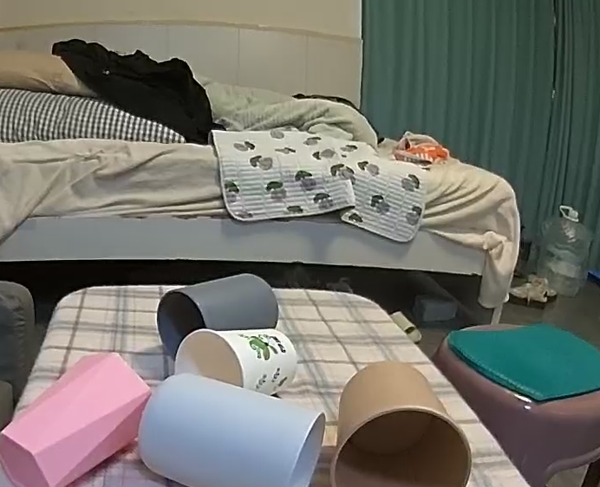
pixel (50, 106) distance from viewpoint (m): 1.59
depth offset pixel (218, 36) relative to pixel (55, 358) (m): 2.41
front-most of pixel (585, 289), pixel (550, 172): pixel (585, 289)
pixel (543, 54) / pixel (550, 172) distance (m): 0.84
